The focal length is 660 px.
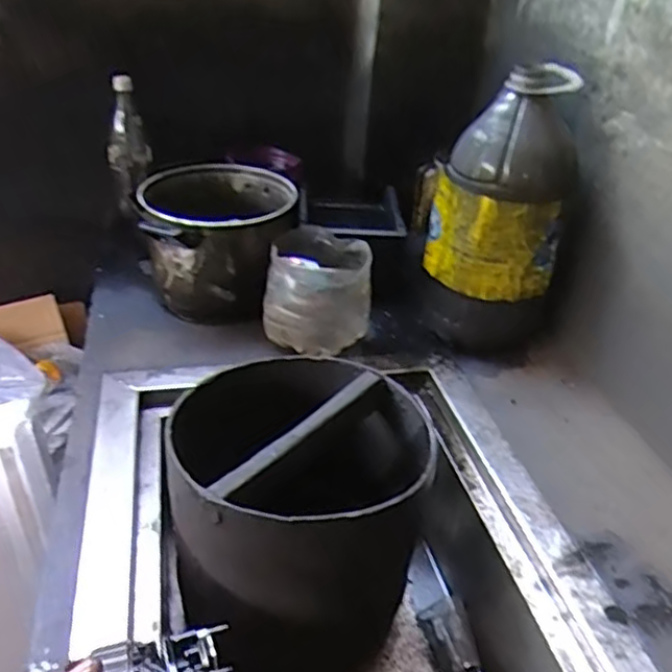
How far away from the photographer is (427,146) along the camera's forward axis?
136.4cm

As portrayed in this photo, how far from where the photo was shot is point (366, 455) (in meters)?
0.85

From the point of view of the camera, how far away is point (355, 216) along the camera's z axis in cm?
132.1

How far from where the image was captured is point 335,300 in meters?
0.97

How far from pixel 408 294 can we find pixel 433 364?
25.8cm

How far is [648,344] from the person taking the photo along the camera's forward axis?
885 millimetres

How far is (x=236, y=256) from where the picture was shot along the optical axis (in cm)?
100.5

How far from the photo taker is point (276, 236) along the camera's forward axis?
3.382 feet

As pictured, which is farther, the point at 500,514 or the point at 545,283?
the point at 545,283

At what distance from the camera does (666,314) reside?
0.85m

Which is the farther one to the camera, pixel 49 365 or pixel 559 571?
pixel 49 365

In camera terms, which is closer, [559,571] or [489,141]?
[559,571]

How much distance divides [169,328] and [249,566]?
1.655 feet

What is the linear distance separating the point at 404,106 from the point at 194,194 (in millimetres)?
473

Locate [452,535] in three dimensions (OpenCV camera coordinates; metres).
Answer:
(0.166, 0.286, 0.940)

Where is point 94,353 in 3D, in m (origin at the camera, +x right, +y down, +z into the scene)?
(-0.375, 0.027, 1.021)

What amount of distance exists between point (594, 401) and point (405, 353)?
293 millimetres

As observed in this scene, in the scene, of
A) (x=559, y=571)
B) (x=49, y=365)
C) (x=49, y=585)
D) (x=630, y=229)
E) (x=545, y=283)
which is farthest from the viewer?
(x=49, y=365)

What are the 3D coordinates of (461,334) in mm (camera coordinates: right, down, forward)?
(199, -2, 1039)

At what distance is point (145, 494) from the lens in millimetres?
805

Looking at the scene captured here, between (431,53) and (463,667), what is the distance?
1.06 metres

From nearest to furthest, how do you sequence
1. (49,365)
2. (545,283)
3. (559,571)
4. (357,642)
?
(559,571) < (357,642) < (545,283) < (49,365)

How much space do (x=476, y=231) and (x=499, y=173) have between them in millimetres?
86
